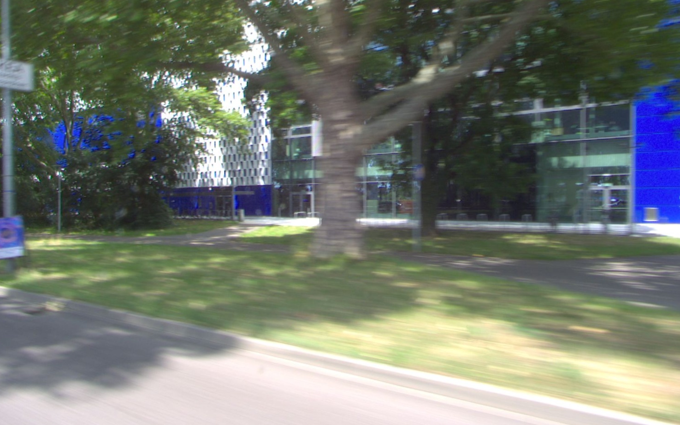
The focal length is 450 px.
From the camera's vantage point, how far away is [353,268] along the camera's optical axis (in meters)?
9.47

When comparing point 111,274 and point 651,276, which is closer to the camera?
point 111,274

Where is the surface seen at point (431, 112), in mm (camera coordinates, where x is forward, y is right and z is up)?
(26064, 5255, 5540)

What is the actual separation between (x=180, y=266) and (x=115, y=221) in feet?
82.7

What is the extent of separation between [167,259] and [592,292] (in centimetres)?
926

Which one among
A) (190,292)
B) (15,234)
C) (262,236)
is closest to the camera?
(190,292)

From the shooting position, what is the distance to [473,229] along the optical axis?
26.3m

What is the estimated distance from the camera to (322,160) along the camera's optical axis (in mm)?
10326

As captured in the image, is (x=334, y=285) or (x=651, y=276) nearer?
(x=334, y=285)

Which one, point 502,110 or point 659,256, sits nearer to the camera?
point 659,256

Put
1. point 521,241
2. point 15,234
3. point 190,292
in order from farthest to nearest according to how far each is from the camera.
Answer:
point 521,241 > point 15,234 > point 190,292

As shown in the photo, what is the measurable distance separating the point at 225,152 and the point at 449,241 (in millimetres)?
31978

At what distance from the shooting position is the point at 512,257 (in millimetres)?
14937

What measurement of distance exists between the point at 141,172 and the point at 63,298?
2556 centimetres

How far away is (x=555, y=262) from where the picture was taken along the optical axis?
13.8m

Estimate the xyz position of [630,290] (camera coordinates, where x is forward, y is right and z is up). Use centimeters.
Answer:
(871, 549, -141)

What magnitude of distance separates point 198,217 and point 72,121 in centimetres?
1327

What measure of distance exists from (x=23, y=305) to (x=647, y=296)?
34.5 feet

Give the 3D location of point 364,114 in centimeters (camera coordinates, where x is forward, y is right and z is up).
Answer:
(1061, 57, 222)

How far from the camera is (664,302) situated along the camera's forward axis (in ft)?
24.6

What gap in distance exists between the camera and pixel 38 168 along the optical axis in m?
50.0

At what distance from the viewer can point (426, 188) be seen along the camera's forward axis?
23355mm

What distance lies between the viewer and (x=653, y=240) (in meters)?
19.5
